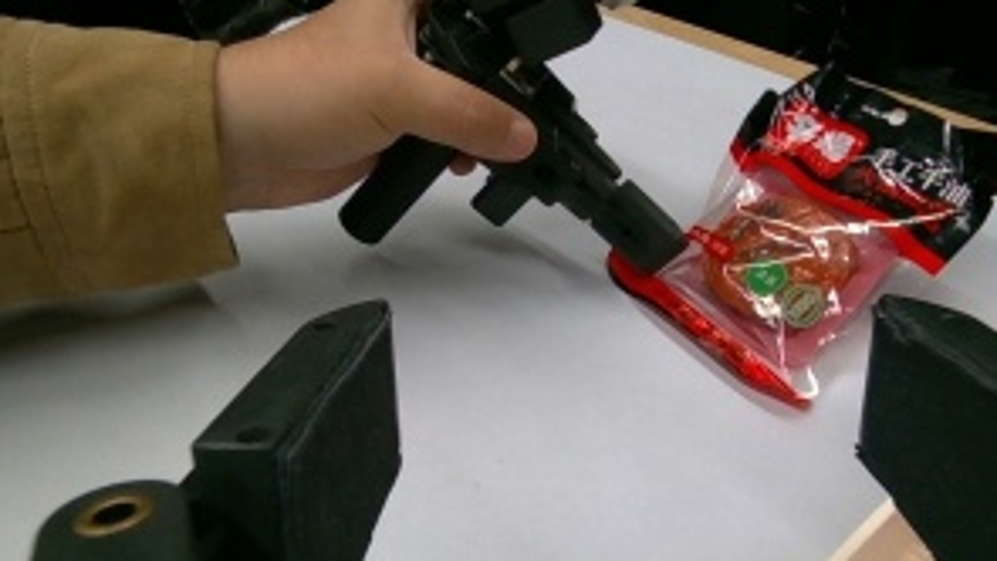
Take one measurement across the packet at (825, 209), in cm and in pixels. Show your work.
Actual size ~ 13.3 cm
Endpoints: (698, 342), (921, 110)
Apparent size = sqrt((921 - 698)**2 + (342 - 110)**2) = 322 px
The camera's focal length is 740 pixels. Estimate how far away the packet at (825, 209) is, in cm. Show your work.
Distance from the camera = focal length * actual size / apparent size = 740 * 13.3 / 322 = 30.6 cm
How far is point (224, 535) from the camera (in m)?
0.067
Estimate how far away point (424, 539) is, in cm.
23.8
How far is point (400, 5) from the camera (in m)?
0.271
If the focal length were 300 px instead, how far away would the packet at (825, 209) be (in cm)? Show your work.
Distance from the camera = focal length * actual size / apparent size = 300 * 13.3 / 322 = 12.4 cm
